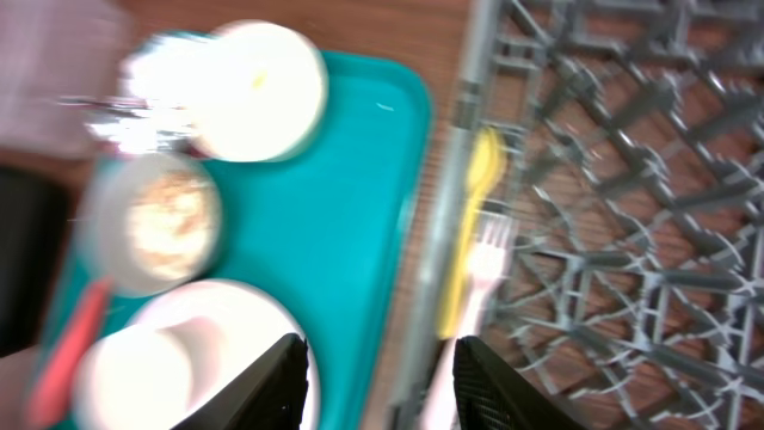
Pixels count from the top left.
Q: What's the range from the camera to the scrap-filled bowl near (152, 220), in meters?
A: 0.356
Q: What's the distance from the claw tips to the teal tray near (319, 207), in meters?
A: 0.253
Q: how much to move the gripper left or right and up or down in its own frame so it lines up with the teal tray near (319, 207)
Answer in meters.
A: 0.053 to the left, then 0.065 down
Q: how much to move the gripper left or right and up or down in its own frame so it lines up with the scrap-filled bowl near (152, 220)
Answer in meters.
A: 0.211 to the left, then 0.083 down
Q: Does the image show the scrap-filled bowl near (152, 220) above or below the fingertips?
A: above
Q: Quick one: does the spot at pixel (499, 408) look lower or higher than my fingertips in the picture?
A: lower
